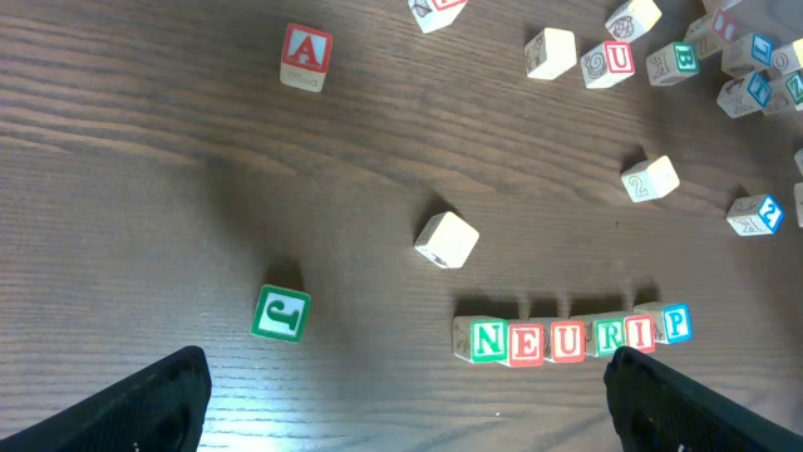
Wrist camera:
forward distance from the fingertips along the approach axis to the green cube seen at [282, 306] - 131mm.
gripper tip distance to the pale-sided cube seen at [550, 50] - 321mm.
sideways move to the green cube seen at [282, 306] - Left 73mm.
